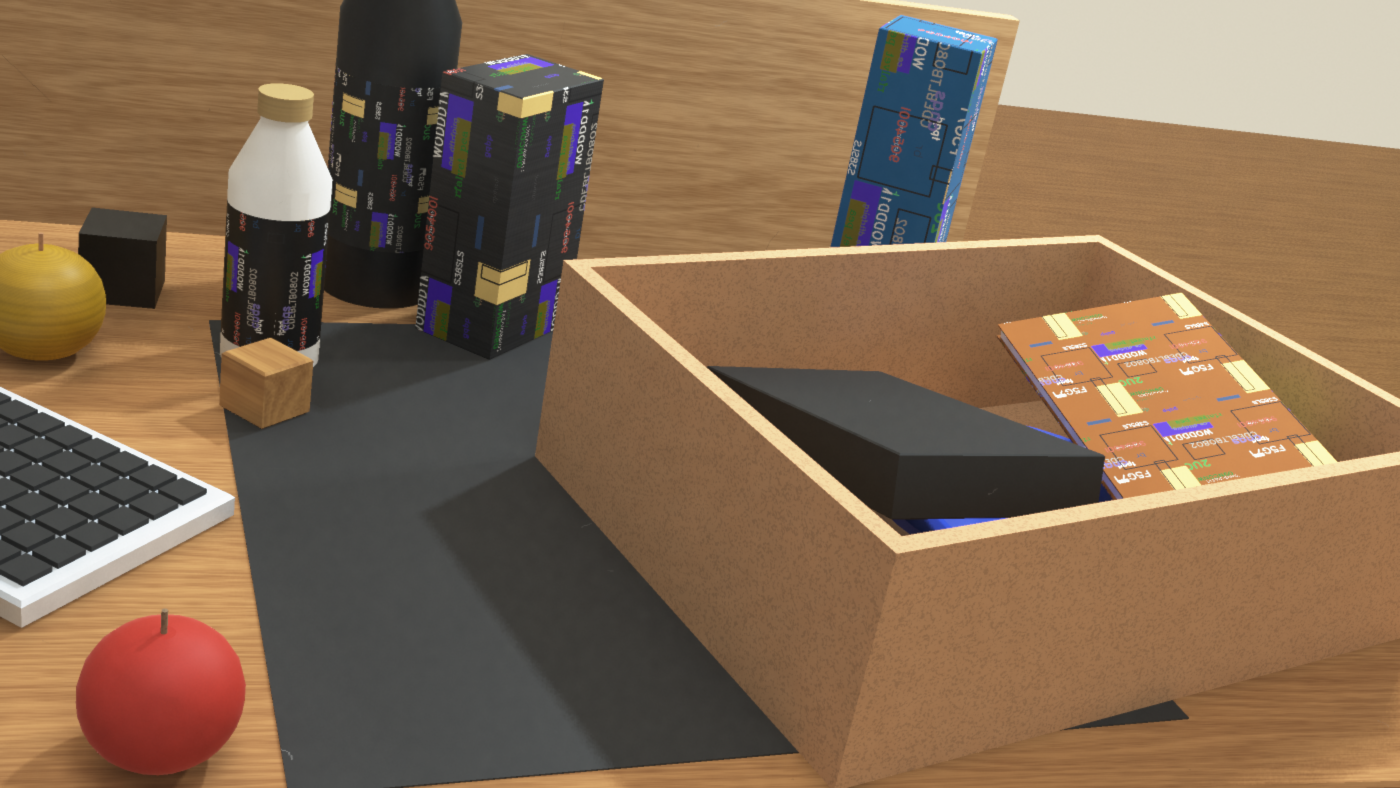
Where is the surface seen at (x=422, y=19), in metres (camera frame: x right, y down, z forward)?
(-0.170, -0.229, 0.972)

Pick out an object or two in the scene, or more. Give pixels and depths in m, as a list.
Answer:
- box (913, 134): 1.120 m

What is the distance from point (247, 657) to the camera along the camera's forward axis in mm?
693

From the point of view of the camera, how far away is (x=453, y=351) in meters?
1.006

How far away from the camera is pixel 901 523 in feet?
2.781

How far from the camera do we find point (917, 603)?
650 mm

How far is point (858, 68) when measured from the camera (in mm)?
1405

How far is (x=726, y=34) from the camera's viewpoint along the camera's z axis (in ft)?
4.467

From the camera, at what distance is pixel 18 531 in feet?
2.359

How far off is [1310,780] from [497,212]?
54.8cm

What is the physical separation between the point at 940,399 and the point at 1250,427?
168 millimetres

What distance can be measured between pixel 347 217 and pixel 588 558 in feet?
1.100

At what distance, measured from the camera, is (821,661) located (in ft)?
2.227

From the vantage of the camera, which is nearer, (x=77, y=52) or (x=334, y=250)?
(x=334, y=250)

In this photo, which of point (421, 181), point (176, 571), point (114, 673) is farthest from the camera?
point (421, 181)

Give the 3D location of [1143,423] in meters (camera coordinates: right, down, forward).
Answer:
(0.238, 0.016, 0.855)

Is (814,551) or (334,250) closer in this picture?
(814,551)

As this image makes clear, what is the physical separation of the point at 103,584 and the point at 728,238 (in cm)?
81.8
